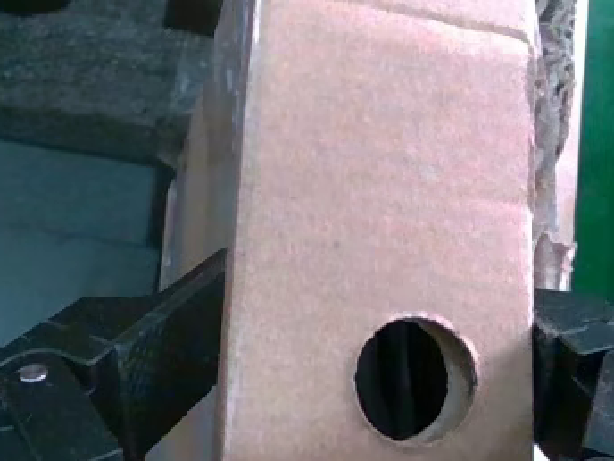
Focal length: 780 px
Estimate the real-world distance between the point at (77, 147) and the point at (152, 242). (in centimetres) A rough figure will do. 6 centimeters
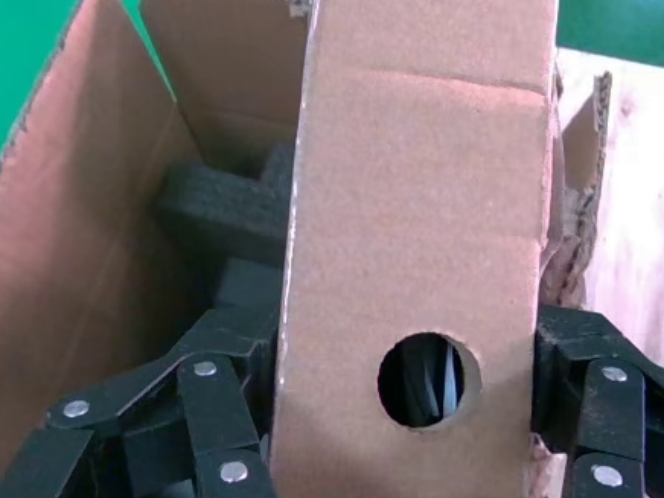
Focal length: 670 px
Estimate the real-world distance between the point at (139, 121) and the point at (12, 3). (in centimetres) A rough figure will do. 26 centimeters
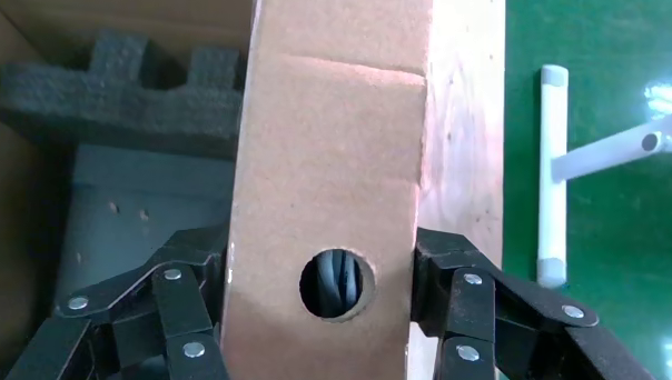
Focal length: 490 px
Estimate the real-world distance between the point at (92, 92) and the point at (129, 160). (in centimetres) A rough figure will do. 8 centimeters
